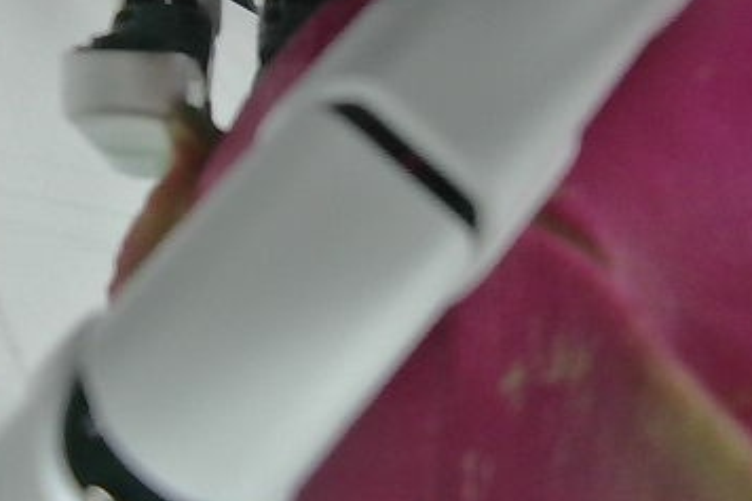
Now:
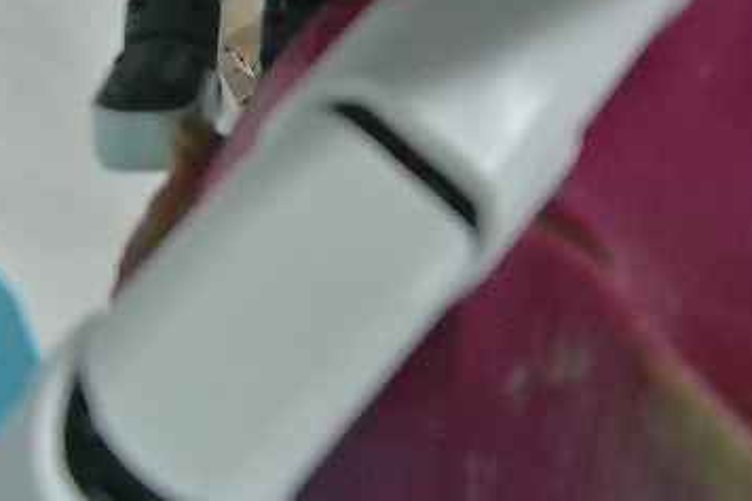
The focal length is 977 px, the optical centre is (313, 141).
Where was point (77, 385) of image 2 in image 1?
on the gripper
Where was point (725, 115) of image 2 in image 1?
moved
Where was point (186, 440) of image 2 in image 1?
moved
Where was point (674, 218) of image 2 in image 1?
moved
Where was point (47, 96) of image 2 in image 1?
hidden
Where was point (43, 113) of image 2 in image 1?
hidden
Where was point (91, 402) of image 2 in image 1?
on the gripper
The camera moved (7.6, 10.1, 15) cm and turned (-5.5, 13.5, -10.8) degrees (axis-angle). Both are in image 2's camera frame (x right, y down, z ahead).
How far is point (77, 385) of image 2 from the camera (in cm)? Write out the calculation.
In image 1: it moves with the camera, so can't triangulate
Estimated depth: about 6.8 cm
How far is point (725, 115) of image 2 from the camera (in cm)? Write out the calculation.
In image 1: it moved, so can't triangulate
Estimated depth: about 8.8 cm
